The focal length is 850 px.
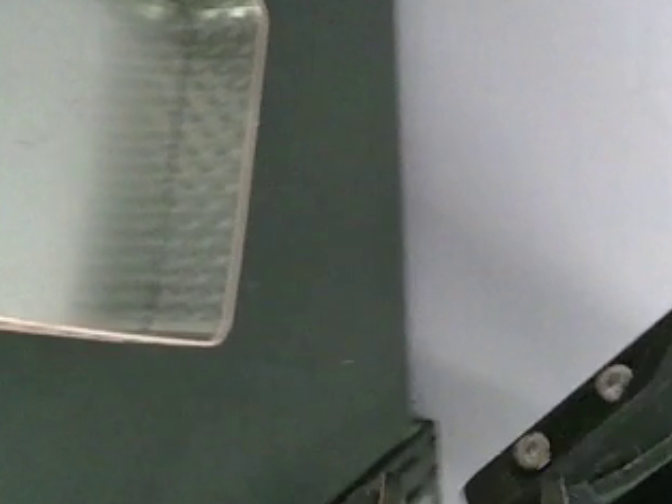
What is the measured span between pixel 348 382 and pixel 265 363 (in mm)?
119

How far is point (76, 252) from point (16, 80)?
3.00 inches

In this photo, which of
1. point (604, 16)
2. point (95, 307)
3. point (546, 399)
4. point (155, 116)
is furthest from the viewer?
point (546, 399)

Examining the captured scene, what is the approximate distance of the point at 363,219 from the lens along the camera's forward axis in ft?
2.11

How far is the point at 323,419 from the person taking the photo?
1.956 feet

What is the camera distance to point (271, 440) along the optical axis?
53.7 centimetres

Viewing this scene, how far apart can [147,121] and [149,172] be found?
0.02m

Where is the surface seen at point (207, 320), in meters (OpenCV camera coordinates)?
(-0.058, 0.032, 0.404)

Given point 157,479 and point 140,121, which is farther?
point 157,479

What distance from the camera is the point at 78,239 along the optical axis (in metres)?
0.38

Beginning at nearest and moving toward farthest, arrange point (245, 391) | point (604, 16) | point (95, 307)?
point (95, 307) < point (245, 391) < point (604, 16)

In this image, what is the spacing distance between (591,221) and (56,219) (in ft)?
1.50

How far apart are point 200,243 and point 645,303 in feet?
1.37

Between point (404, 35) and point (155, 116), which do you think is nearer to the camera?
point (155, 116)

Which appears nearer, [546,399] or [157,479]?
[157,479]

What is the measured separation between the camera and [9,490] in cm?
36.1

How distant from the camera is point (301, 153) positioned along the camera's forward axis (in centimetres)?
55.8

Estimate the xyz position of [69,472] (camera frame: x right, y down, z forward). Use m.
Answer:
(-0.114, 0.096, 0.389)

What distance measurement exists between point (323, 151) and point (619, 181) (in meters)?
0.26

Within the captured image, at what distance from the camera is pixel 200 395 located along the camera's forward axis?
471mm

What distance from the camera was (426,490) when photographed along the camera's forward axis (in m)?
0.75

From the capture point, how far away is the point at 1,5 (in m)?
0.34

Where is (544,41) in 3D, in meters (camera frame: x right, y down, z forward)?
(0.175, -0.177, 0.687)
